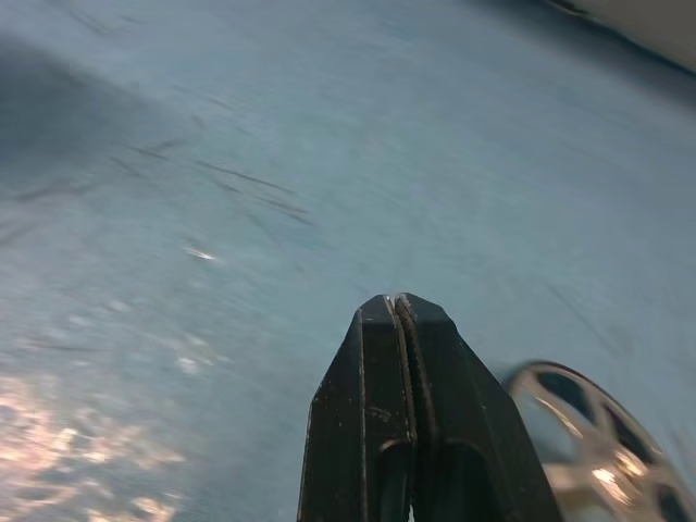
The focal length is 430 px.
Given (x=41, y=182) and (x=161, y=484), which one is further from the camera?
(x=41, y=182)

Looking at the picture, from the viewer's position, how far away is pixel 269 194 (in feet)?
0.67

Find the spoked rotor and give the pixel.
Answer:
(593,450)

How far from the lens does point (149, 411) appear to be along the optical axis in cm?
13.8

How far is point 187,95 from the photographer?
22.9 cm

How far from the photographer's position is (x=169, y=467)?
0.13 metres

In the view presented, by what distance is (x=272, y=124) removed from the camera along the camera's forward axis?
9.15 inches

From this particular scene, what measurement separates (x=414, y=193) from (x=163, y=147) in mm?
129

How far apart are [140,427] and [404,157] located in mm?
190

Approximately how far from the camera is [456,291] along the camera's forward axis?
0.20 meters

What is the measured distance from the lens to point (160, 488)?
127 millimetres

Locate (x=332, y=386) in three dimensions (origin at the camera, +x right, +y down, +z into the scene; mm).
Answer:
(-2, 20, 70)

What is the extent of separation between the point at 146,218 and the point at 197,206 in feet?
0.07

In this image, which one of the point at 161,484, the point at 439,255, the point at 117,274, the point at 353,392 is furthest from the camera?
the point at 439,255

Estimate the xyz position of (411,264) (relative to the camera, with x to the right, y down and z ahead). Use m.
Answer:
(0.032, 0.001, 0.204)

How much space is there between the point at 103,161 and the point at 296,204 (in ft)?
0.28

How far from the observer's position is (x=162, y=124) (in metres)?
0.21

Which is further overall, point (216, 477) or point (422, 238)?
point (422, 238)
